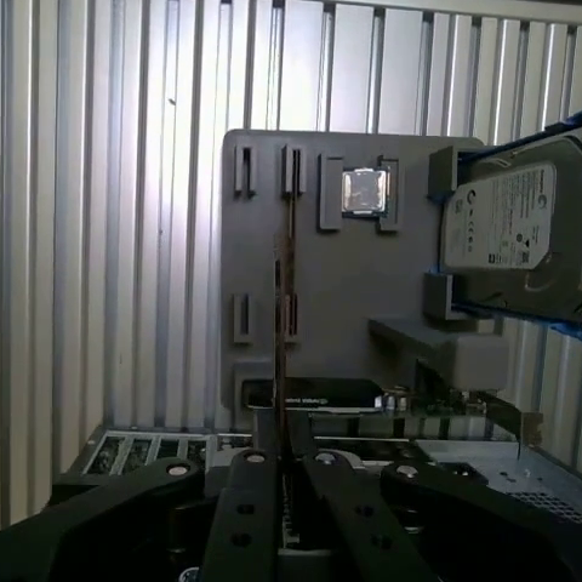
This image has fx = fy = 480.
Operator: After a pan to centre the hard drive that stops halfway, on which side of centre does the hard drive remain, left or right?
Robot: Right
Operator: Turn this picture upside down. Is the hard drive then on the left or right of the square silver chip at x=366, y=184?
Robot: Left
